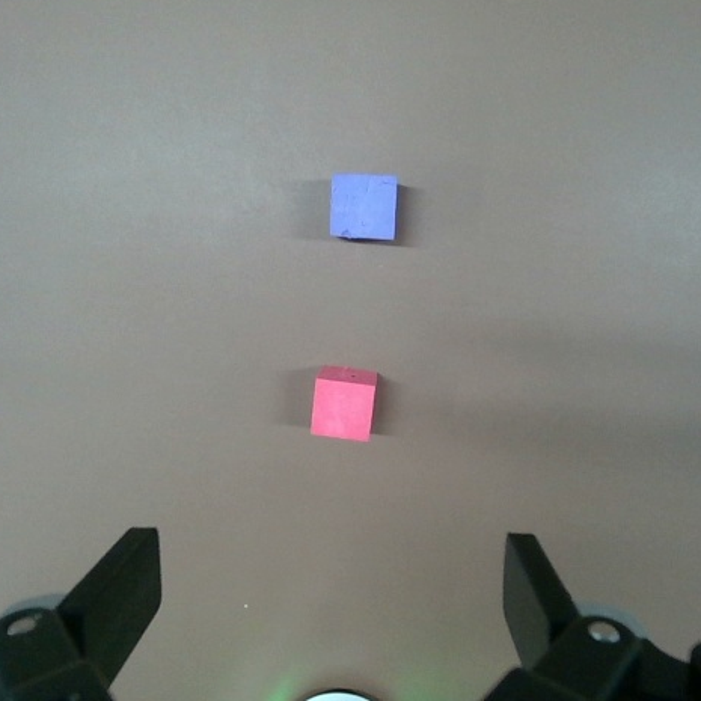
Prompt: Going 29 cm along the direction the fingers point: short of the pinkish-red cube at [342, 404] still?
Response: Yes.

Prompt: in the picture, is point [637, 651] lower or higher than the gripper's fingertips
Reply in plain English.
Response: Point [637, 651] is lower in the picture.

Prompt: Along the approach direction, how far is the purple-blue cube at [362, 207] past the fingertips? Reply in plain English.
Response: Only counting the approach direction, the purple-blue cube at [362, 207] is forward of the fingertip plane by 0.401 m.

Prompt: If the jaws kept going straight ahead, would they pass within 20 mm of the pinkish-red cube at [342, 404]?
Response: No.

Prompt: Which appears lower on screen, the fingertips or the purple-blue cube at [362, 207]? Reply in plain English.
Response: The fingertips are lower in the 2D image.

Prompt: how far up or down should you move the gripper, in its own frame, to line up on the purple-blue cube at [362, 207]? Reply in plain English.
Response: For the arm to point straight at the purple-blue cube at [362, 207], its up/down shift in gripper coordinates is 0.158 m up.

